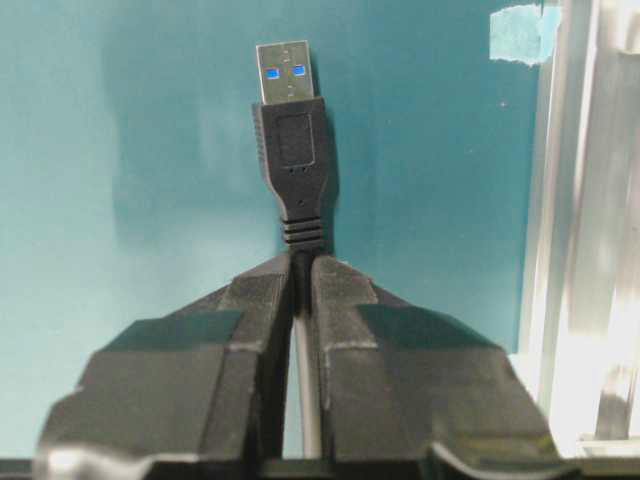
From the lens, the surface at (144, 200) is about 0.156m away.
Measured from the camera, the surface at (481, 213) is 0.158m away.
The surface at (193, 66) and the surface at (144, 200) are 0.034m apart.
